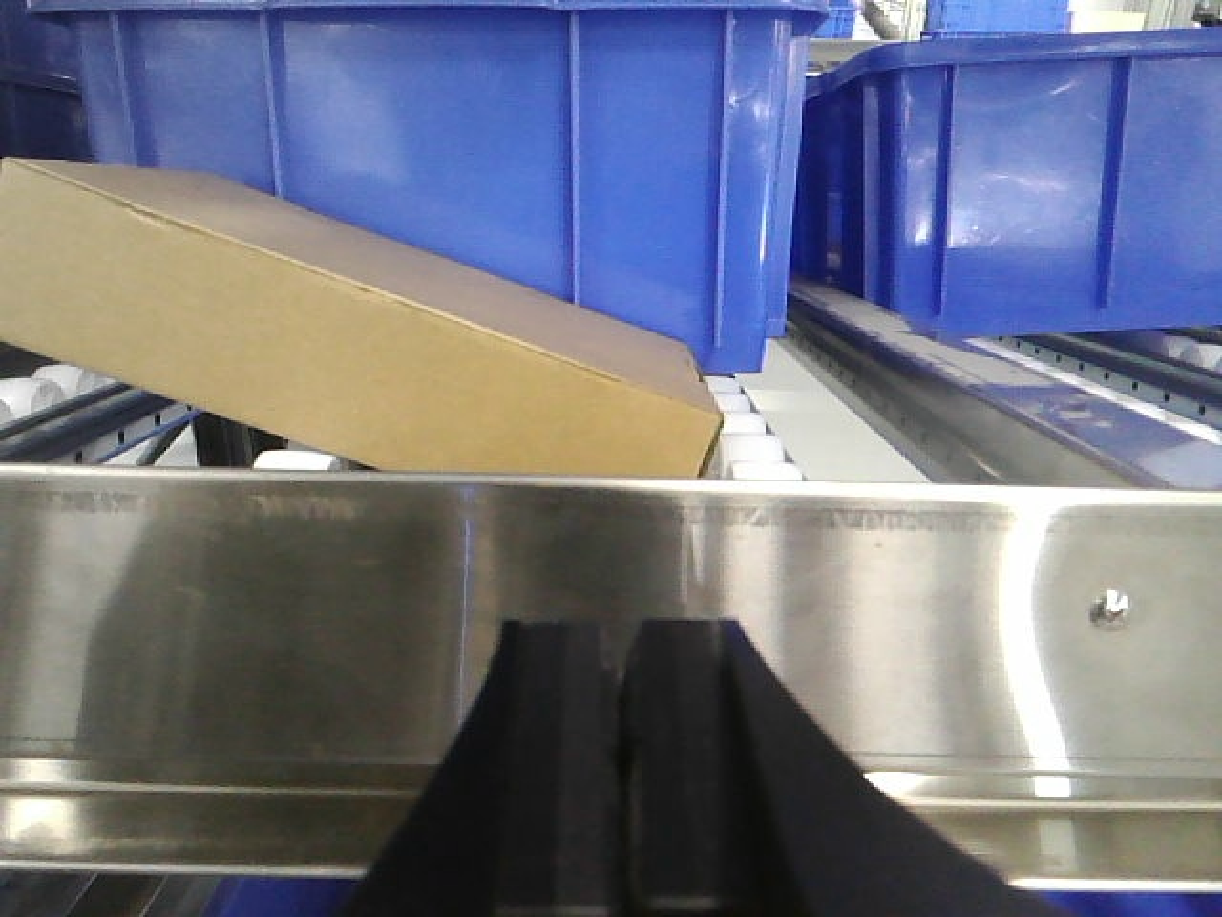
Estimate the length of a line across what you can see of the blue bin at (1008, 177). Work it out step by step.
Real span ≈ 17.3 cm
Edges: (1003, 39), (1015, 333)
Apparent span = √((1015 - 1003)² + (333 - 39)²) = 294 px
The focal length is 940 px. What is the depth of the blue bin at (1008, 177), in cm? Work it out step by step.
Distance = focal length · real span / apparent span = 940 · 17.3 / 294 = 55.3 cm
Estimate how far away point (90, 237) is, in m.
0.290
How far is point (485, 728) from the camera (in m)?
0.091
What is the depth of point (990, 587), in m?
0.206
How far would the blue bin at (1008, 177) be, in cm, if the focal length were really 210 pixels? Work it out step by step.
Distance = focal length · real span / apparent span = 210 · 17.3 / 294 = 12.4 cm
